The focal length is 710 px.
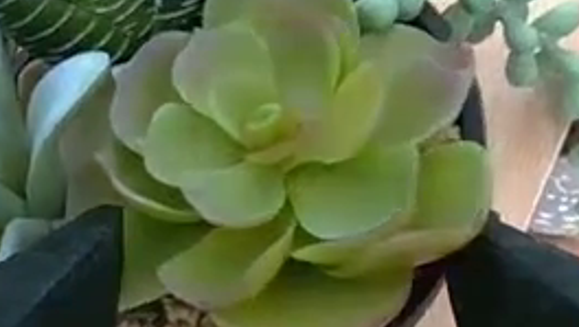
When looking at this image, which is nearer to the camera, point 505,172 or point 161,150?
point 161,150

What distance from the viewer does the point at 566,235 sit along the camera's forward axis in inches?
12.55

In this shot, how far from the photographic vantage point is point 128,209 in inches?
4.18

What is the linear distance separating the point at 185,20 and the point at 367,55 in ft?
0.100

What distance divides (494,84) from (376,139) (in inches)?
3.80

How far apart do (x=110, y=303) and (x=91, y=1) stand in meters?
0.046

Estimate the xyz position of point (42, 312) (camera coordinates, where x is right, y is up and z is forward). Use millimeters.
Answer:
(-25, -15, 71)

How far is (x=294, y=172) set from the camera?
0.101 metres

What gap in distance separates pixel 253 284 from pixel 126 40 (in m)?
0.044

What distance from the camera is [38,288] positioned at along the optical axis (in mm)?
74

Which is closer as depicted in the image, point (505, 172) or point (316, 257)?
point (316, 257)

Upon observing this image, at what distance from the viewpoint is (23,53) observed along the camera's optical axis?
106 millimetres

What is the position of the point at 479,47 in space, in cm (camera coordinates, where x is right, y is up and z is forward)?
(5.0, 3.1, 19.2)

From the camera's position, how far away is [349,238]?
3.73 inches

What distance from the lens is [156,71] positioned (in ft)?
0.346

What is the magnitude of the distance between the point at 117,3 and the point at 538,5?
13.5 centimetres

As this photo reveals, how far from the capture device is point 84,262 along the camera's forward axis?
8.4cm

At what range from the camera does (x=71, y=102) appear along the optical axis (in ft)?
0.317

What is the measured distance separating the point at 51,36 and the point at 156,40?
0.016 m

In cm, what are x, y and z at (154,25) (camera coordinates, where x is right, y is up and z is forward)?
(-2.2, 2.3, 11.3)
